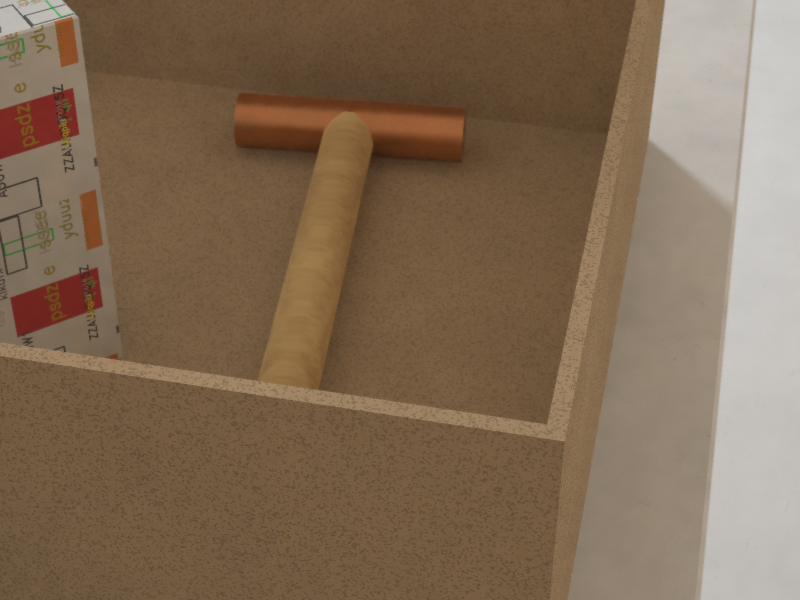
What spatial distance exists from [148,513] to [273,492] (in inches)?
1.62

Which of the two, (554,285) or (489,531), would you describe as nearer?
(489,531)

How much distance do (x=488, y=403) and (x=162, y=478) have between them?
0.238 metres

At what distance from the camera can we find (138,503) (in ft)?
1.553

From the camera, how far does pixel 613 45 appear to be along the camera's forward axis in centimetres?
80.0

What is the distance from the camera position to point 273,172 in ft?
2.639

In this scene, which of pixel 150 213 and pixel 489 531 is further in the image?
pixel 150 213

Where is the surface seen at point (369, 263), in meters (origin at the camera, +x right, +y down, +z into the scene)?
(-0.014, -0.016, 0.750)

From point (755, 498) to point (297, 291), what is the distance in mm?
942

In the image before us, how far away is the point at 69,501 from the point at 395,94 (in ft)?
1.341

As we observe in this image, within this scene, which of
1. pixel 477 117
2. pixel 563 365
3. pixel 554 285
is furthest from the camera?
pixel 477 117

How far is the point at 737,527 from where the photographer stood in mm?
1512

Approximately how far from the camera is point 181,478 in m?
0.463

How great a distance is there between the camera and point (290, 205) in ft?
2.571

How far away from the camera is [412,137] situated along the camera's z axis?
31.33 inches

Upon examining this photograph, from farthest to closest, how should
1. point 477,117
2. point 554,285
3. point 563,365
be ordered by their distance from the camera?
point 477,117, point 554,285, point 563,365

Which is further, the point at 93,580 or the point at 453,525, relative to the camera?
the point at 93,580

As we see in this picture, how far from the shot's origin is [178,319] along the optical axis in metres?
0.719

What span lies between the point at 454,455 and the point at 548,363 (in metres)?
0.268

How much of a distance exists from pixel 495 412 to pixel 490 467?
0.790 feet

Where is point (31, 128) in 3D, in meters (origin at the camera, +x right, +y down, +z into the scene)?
(-0.135, -0.063, 0.611)

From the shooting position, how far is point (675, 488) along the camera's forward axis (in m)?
0.647

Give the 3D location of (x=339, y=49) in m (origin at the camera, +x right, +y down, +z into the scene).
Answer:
(-0.030, -0.125, 0.833)
